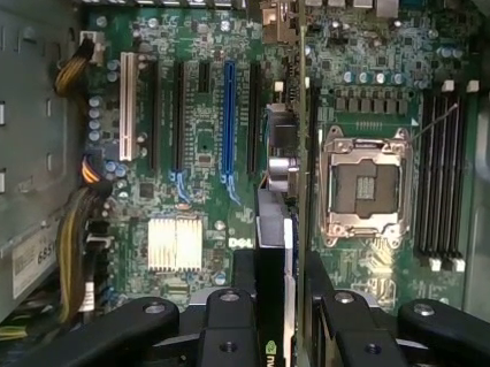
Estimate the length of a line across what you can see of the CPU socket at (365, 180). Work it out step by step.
Actual span: about 8.2 cm
Edge pixels: (365, 139), (365, 237)
Apparent span = 237 - 139 = 98 px
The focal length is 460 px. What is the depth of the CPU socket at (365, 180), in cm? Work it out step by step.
Depth = focal length * actual span / apparent span = 460 * 8.2 / 98 = 38.5 cm
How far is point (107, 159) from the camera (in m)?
0.368
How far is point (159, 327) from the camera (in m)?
0.101
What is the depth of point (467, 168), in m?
0.380
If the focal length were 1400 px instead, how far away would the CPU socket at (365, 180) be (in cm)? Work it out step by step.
Depth = focal length * actual span / apparent span = 1400 * 8.2 / 98 = 117.1 cm
